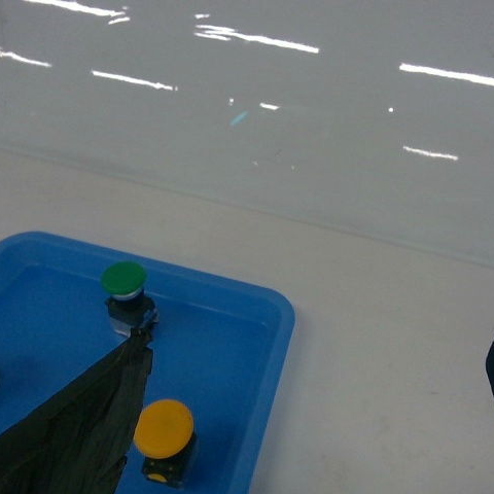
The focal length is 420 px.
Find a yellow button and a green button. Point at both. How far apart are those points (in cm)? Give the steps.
Yellow button: pixel (163, 428), depth ≈ 26.3 cm
Green button: pixel (122, 279), depth ≈ 34.8 cm
Difference in the image plane ≈ 10.7 cm
Depth difference = 34.8 − 26.3 = 8.5 cm
Straight-line distance = √(difference in the image plane² + depth difference²) = √(10.7² + 8.5²) = 13.7 cm
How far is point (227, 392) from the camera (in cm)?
36.3
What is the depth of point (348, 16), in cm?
47.5
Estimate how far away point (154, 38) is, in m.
0.529
